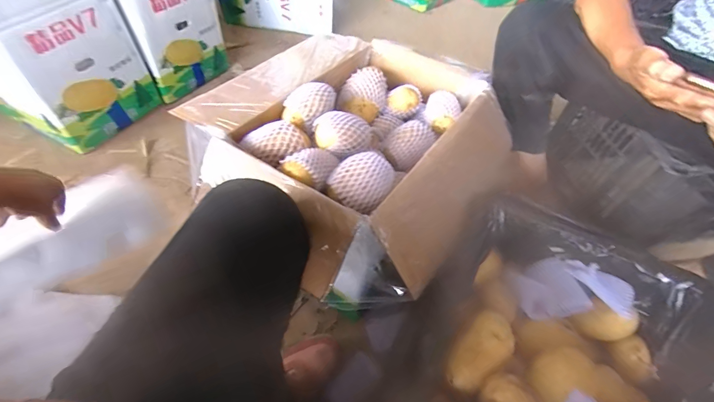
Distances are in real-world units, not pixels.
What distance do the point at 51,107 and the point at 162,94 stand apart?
30.8 cm

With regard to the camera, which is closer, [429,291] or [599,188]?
[429,291]

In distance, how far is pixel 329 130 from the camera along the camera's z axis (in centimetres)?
56.0

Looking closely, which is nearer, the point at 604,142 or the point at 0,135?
the point at 604,142

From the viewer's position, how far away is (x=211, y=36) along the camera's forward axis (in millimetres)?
1144

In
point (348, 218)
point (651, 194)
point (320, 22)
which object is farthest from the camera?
point (320, 22)

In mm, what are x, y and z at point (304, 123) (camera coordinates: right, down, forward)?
(-95, -139, 617)

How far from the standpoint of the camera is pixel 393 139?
0.646 m

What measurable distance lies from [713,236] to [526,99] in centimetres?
69.9

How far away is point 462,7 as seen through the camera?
1.762 metres

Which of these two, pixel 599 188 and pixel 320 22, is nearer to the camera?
pixel 599 188

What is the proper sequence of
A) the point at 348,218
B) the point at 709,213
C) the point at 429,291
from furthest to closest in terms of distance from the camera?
the point at 709,213 → the point at 429,291 → the point at 348,218

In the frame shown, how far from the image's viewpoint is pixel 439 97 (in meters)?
0.713

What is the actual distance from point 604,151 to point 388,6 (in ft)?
4.201

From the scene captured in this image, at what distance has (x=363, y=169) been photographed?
503mm

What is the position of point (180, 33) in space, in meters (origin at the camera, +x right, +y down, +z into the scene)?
(-0.543, -0.516, 1.051)

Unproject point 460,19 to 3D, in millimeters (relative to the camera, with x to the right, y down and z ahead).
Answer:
(539, -948, 1785)

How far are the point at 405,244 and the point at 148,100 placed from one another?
1013mm

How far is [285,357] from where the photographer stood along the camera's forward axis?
0.646m

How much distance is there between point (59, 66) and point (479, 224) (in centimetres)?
104.4

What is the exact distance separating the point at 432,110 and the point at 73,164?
1.037 metres

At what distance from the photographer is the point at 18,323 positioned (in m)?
0.666

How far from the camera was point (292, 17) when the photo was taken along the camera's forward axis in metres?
1.488
